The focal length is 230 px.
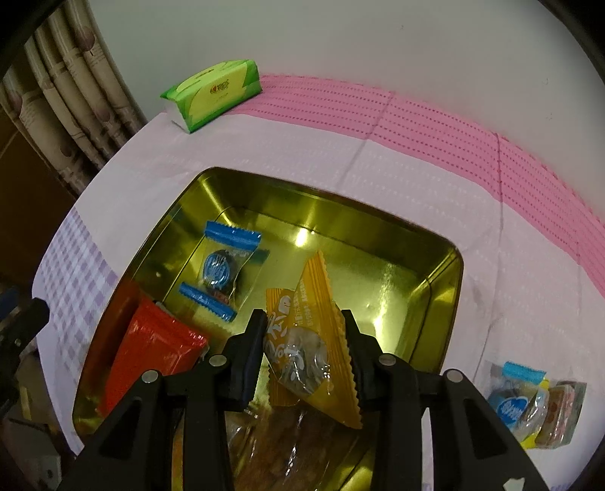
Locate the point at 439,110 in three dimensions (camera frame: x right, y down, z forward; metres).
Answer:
(0.185, -0.197, 0.224)

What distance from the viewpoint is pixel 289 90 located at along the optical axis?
28.1cm

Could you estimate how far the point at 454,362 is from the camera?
114mm

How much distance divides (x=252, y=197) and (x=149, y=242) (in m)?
0.077

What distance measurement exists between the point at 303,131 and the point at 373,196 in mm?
116

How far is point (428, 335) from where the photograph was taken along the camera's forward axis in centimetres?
10.4

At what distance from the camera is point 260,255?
0.532 feet

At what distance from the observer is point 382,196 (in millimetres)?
175

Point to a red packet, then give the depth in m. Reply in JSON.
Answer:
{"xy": [151, 351], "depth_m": 0.111}

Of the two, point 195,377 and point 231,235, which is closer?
point 195,377

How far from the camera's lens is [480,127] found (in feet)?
0.668

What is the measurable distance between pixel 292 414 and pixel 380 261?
0.363 ft

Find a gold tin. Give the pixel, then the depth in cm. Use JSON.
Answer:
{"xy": [265, 189], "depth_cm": 14.1}

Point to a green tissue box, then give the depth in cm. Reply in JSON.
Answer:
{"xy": [216, 93], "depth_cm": 24.4}

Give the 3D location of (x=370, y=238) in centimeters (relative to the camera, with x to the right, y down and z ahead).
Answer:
(4.2, -1.1, 13.6)

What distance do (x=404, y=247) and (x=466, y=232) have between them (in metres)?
0.080

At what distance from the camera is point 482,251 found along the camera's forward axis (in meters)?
0.143

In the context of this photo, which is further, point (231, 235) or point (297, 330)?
point (231, 235)

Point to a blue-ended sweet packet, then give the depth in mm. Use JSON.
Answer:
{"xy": [223, 264], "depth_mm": 143}

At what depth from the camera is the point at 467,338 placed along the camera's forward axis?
0.119 meters

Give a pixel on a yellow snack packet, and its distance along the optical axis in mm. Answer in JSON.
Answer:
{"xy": [314, 340], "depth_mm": 78}

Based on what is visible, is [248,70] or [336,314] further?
[248,70]
